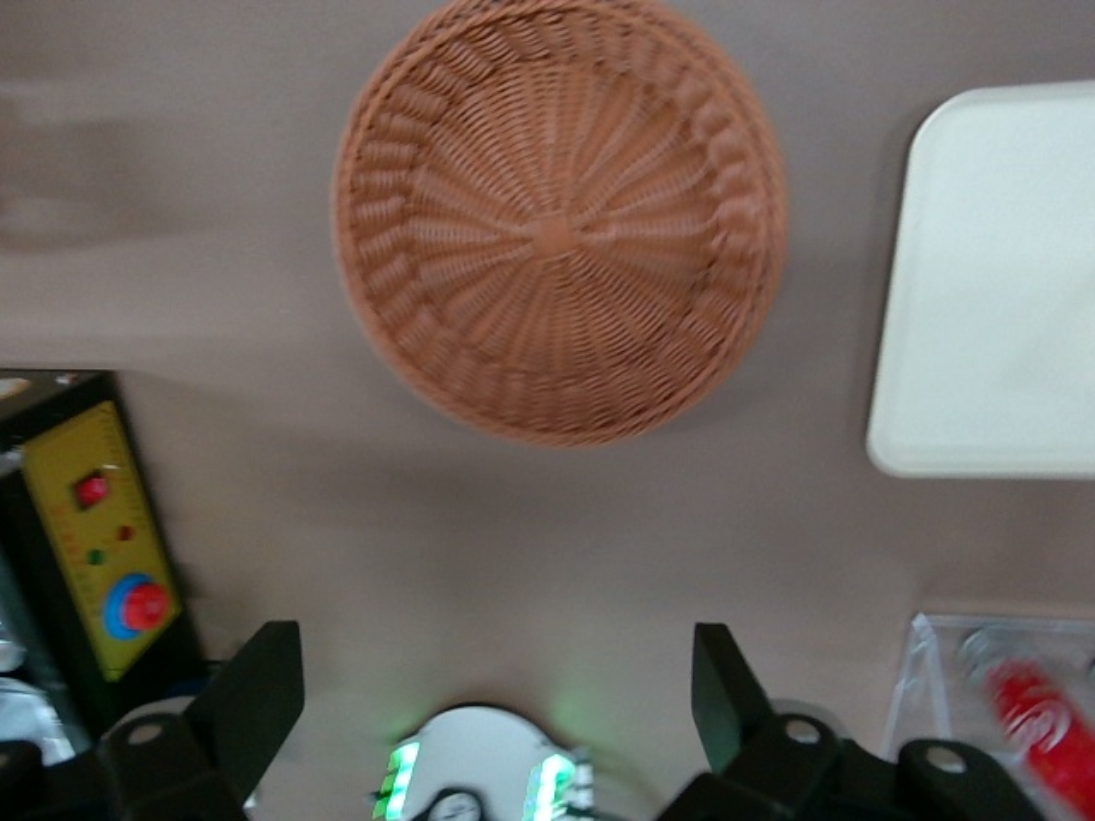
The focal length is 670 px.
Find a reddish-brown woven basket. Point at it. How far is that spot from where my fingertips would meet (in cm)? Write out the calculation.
Where the fingertips would meet: at (502, 631), depth ≈ 16.3 cm
Reddish-brown woven basket: at (560, 197), depth ≈ 45.2 cm
Ahead = object depth − fingertip depth = 45.2 − 16.3 = 28.9 cm
Right of the fingertips ≈ 1.8 cm
Down from the fingertips ≈ -20.4 cm
Straight-line distance = √(ahead² + right² + down²) = √(28.9² + 1.8² + (-20.4)²) = 35.4 cm
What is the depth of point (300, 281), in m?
0.518
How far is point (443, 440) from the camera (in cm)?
56.0
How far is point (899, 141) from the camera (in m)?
0.425
